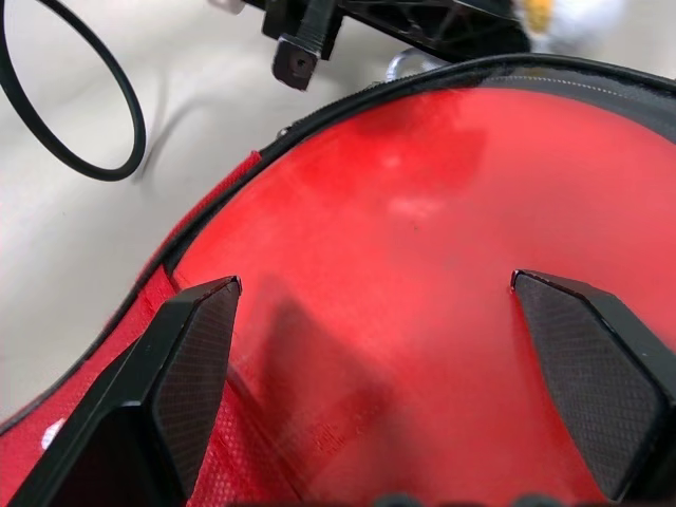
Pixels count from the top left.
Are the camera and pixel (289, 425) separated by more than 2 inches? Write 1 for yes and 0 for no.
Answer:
1
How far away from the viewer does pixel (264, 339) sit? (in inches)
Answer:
4.4 inches
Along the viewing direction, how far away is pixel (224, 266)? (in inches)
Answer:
5.1 inches
